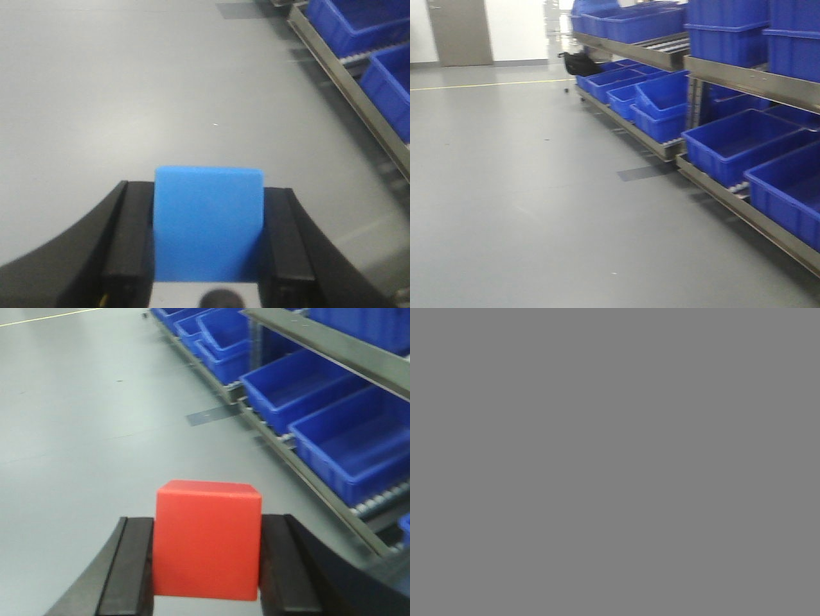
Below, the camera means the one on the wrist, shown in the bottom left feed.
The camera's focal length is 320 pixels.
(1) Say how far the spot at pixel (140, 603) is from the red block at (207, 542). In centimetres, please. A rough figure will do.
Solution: About 3 centimetres.
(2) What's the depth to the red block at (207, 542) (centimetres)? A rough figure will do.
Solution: It's 11 centimetres away.
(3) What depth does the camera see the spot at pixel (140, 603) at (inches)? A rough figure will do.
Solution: 3 inches, roughly.
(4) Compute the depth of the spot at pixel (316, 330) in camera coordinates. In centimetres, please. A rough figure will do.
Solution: 124 centimetres.
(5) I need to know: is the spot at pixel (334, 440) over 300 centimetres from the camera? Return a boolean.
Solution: False
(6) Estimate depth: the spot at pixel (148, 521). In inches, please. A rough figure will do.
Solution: The camera is 4 inches from the spot at pixel (148, 521).
